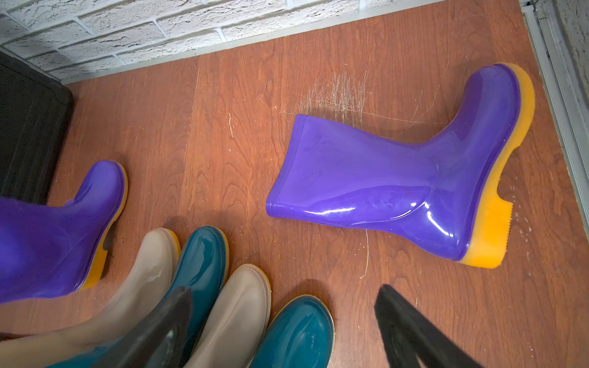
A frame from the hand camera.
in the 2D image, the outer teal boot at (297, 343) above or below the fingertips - Below
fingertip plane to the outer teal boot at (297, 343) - 8.5 centimeters
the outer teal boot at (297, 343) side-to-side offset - Right: 1.6 centimeters
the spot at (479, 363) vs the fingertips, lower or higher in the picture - Lower
